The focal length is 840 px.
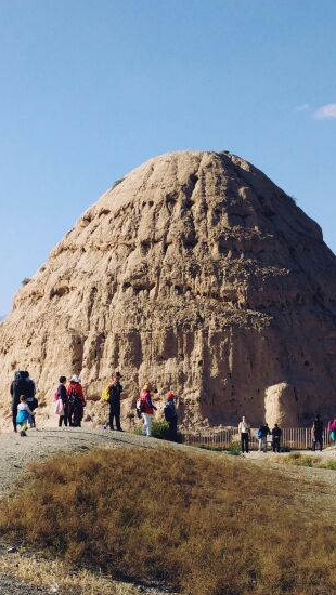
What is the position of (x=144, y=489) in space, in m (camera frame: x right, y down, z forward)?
(-0.35, 2.93, 12.62)

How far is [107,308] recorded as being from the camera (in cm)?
3396

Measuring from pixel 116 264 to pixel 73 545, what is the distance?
26043mm

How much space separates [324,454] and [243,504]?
14736mm

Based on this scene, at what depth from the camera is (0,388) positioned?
35.0 m

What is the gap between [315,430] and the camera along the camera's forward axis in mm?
29912

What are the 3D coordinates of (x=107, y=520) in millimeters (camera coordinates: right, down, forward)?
(-765, 2862, 10553)

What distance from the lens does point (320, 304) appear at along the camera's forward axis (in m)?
36.3

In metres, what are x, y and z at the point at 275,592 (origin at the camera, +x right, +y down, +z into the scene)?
(1.19, 3.25, 9.15)

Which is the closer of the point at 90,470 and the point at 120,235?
the point at 90,470

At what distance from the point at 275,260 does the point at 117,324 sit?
291 inches

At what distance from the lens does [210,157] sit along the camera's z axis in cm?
3835

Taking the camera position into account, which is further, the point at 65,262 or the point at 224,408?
the point at 65,262

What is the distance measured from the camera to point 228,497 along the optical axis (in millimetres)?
14203

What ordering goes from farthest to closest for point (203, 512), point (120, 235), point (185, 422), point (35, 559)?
point (120, 235), point (185, 422), point (203, 512), point (35, 559)

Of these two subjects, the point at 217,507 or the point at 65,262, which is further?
the point at 65,262

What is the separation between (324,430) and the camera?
32.3 metres

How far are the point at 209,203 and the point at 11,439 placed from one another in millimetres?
21729

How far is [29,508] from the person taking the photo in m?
10.2

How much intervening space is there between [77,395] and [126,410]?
448 inches

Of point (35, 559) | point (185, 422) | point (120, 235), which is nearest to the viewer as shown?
point (35, 559)

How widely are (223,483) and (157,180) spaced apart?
23.5 meters

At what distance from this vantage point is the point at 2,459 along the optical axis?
522 inches
